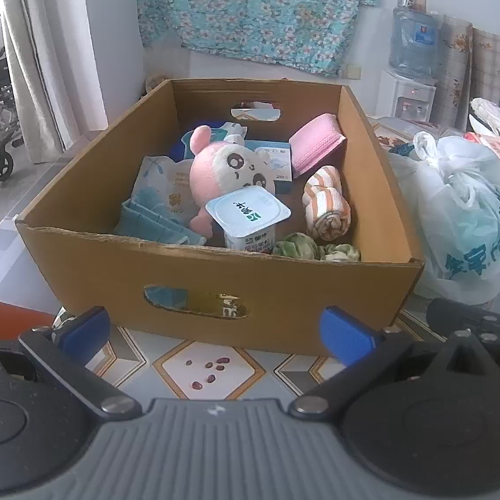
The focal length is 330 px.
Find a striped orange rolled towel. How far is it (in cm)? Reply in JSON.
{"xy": [326, 206], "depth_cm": 32.0}
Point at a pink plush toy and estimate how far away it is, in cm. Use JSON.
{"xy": [225, 170], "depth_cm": 32.4}
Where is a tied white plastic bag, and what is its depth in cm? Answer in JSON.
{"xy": [471, 214], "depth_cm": 25.6}
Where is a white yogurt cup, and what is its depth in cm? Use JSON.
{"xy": [248, 214], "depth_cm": 29.5}
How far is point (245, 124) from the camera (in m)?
0.505
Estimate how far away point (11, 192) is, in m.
1.382
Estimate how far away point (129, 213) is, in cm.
32.5
